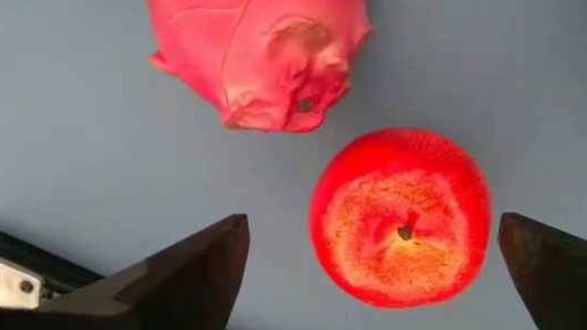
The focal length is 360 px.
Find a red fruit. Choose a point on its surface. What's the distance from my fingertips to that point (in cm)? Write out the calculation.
Where the fingertips would meet: at (372, 231), depth ≈ 11.0 cm
Red fruit: at (399, 210), depth ≈ 13.3 cm
Ahead = object depth - fingertip depth = 13.3 - 11.0 = 2.3 cm
Right of the fingertips ≈ 1.2 cm
Down from the fingertips ≈ -0.3 cm
Straight-line distance = √(ahead² + right² + down²) = √(2.3² + 1.2² + (-0.3)²) = 2.6 cm
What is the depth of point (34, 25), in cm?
21.9
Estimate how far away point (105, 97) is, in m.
0.22
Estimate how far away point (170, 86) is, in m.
0.21
